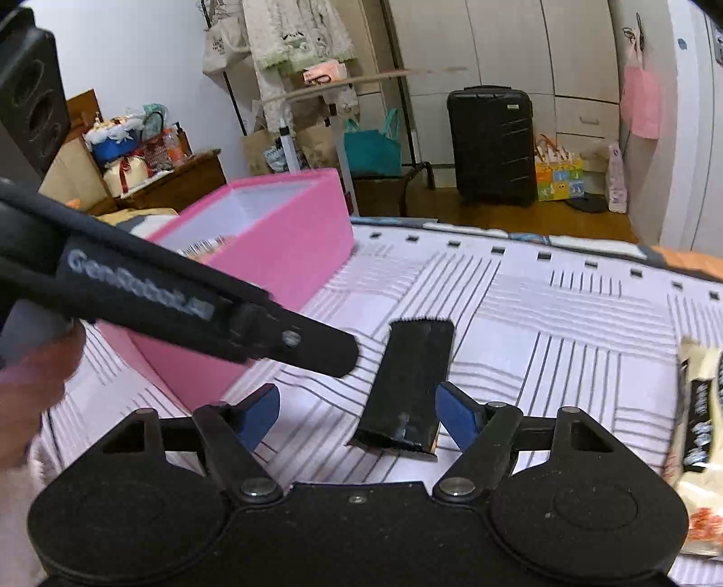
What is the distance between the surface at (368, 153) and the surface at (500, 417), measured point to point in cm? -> The surface at (368, 153) and the surface at (500, 417) are 146.1 cm apart.
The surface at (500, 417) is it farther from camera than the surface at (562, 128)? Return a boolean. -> false
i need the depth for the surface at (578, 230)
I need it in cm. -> The range from the camera to the surface at (578, 230) is 112.5 cm.
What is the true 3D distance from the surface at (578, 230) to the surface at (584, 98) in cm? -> A straight line from the surface at (578, 230) to the surface at (584, 98) would be 66.6 cm long.
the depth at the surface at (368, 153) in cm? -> The camera sees the surface at (368, 153) at a depth of 134.9 cm.
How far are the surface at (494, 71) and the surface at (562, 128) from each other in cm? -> The vector from the surface at (494, 71) to the surface at (562, 128) has a length of 41.3 cm.
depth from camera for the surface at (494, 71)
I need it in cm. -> By my estimate, the surface at (494, 71) is 112.4 cm from the camera.
